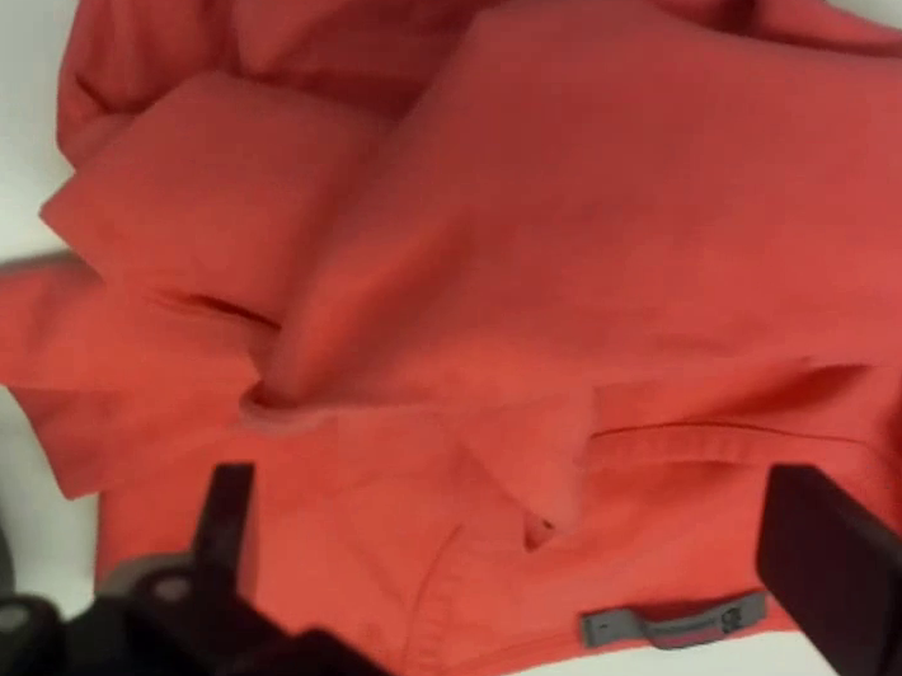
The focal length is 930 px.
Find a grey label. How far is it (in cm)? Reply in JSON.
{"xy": [673, 630], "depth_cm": 33.6}
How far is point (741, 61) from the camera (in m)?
0.231
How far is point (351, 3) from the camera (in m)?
0.250
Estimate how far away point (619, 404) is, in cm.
31.0
